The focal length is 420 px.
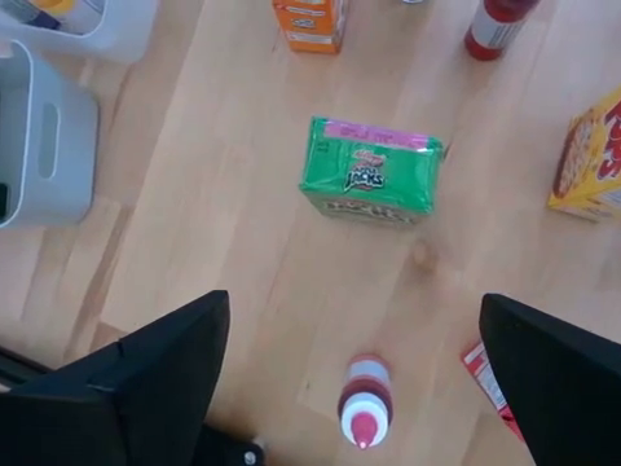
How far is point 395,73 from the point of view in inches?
13.36

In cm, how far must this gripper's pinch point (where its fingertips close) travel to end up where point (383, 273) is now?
23.1

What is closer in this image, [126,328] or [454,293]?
[454,293]

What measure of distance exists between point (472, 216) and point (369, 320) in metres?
0.115

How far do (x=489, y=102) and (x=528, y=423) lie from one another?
0.969ft

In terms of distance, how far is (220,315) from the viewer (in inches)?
3.91

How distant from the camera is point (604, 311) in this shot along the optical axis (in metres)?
0.308

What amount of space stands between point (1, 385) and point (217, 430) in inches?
8.13

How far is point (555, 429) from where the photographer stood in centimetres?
7.7

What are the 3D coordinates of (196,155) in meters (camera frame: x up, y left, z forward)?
(0.067, 0.099, 0.365)

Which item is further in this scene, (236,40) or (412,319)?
(236,40)

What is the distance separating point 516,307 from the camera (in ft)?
0.307

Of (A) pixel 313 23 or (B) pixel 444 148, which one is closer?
(A) pixel 313 23

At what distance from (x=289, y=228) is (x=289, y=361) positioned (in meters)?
0.110

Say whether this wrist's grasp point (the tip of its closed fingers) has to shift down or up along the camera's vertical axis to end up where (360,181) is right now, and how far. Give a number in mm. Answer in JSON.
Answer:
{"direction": "up", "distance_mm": 46}

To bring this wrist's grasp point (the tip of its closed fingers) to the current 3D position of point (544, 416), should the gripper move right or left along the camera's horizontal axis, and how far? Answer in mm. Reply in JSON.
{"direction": "right", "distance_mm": 34}

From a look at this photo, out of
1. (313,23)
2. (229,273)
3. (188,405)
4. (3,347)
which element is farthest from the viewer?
(3,347)

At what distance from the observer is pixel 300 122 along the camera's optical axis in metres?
0.351

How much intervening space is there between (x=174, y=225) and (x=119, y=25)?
0.542 feet

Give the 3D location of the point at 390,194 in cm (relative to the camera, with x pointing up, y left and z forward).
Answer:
(1.9, -4.1, 21.4)

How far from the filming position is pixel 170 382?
0.244 ft

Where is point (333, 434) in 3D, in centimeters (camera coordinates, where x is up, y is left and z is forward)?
(-16.3, -1.8, 33.7)

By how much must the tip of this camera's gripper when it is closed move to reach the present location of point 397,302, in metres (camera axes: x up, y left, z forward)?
(-0.035, -0.058, 0.223)

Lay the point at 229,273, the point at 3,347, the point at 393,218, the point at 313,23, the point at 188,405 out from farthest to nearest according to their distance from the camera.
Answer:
the point at 3,347, the point at 229,273, the point at 313,23, the point at 393,218, the point at 188,405

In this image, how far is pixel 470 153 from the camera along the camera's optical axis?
328 mm

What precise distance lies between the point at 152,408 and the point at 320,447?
1.012ft

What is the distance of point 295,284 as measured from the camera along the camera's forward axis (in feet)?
1.137
